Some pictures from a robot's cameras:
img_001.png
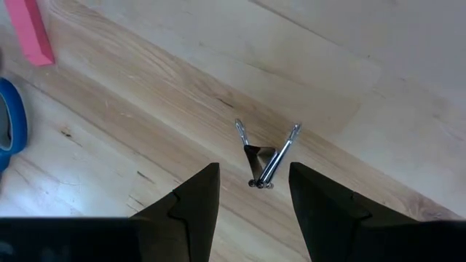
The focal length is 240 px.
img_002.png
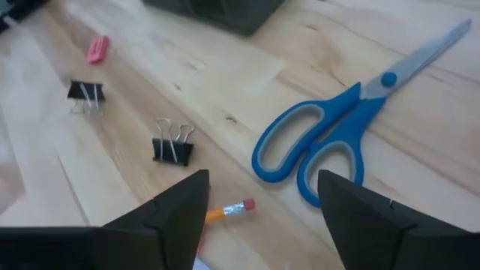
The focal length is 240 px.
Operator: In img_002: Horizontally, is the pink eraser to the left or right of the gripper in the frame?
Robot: left
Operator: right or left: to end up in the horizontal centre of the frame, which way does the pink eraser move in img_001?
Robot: right
